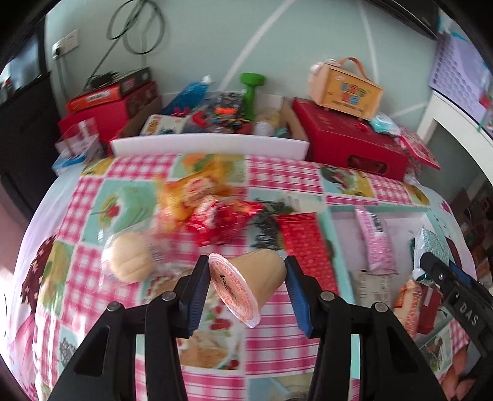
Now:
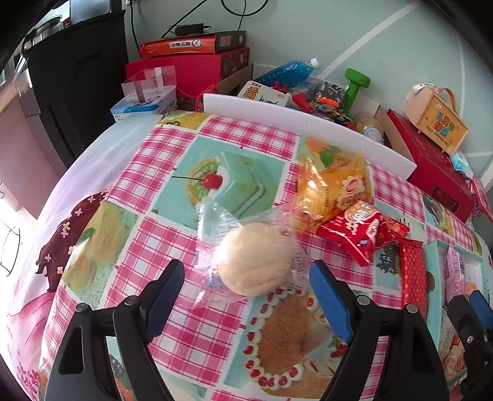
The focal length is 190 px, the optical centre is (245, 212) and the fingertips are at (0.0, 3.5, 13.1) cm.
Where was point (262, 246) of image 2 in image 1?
[127, 246]
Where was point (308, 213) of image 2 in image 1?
[171, 217]
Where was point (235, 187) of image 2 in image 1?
[128, 211]
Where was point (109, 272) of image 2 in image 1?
[63, 287]
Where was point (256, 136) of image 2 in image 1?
[143, 167]
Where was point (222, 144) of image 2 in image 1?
[120, 181]
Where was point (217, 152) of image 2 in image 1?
[117, 188]
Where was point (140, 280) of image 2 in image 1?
[80, 288]
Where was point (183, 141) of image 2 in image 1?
[96, 185]
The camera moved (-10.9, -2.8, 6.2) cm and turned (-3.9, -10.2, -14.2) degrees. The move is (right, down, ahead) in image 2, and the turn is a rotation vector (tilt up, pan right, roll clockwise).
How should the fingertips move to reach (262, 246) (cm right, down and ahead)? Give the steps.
In image 1: (127, 246)
Lens distortion: too large to triangulate
Estimated depth ≈ 13.0 cm
Right of the camera = (x - centre x) · depth / focal length = (262 - 245) · 13.0 / 190 = 1.2 cm
Down from the camera = (y - centre y) · depth / focal length = (246 - 212) · 13.0 / 190 = 2.3 cm
Offset = (right, down, depth) - fingertips = (1.2, 2.3, 13.0) - (0.0, 3.5, 13.1) = (1.2, -1.2, -0.1) cm
Between the fingers? maybe
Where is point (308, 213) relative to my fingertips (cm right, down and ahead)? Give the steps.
In image 1: (171, 217)
Lens distortion: too large to triangulate
Estimated depth ≈ 17.2 cm
Right of the camera ≈ 5.9 cm
Down from the camera ≈ 0.1 cm
Offset = (right, down, depth) - fingertips = (5.9, 0.1, 17.2) - (0.0, 3.5, 13.1) = (5.9, -3.4, 4.1) cm
Between the fingers? no
